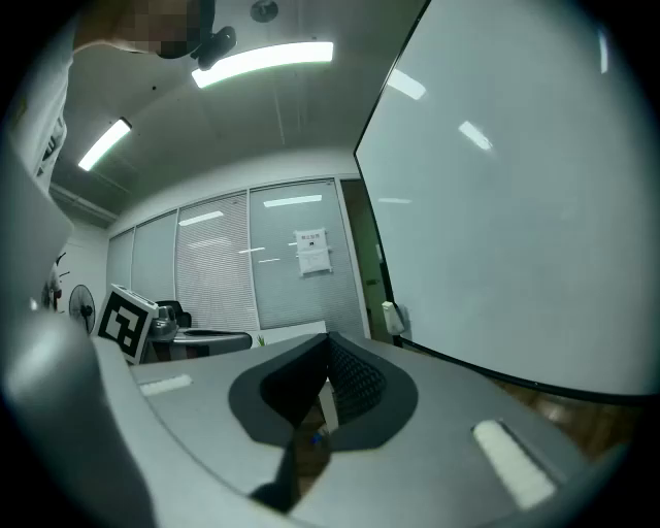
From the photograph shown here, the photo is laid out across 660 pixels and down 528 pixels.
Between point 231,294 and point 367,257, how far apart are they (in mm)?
1584

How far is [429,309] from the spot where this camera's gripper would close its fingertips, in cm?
41.5

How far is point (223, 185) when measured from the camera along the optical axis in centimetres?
166.5

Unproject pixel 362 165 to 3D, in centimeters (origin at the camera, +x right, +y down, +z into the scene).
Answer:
(14.2, -42.8, 62.5)

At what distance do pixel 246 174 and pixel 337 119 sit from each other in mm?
1643

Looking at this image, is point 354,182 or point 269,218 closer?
point 269,218

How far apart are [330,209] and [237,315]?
152.1cm

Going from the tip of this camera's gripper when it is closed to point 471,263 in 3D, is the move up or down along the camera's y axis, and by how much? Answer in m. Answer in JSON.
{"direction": "up", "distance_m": 0.048}

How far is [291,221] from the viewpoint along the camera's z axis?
5.373ft

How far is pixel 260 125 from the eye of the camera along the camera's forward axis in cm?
181.2

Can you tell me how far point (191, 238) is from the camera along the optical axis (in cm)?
153.5

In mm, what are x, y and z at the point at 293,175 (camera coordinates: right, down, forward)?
(-455, -1043, 1735)

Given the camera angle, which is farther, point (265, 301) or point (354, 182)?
point (354, 182)

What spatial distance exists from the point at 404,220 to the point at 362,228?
54.03 inches

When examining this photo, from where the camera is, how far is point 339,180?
1.77 meters

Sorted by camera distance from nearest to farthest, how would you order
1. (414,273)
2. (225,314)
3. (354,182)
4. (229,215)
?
(414,273), (225,314), (229,215), (354,182)

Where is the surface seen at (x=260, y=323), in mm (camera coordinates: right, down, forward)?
(-714, 631, 1445)

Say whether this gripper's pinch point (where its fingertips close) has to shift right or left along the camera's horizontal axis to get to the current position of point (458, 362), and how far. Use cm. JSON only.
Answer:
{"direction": "right", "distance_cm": 32.8}

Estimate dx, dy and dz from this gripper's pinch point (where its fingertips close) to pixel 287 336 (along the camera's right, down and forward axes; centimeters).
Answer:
(-33.4, 53.9, 102.4)

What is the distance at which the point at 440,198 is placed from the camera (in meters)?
0.30

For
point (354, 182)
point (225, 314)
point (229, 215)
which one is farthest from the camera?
point (354, 182)

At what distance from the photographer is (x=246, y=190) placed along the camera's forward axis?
1.65 metres

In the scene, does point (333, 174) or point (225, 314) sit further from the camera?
point (333, 174)

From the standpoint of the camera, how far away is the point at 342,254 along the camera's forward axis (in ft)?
5.36

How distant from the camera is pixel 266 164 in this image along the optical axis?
174.0 centimetres

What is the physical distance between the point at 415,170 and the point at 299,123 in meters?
2.35

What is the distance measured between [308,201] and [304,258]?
0.66 m
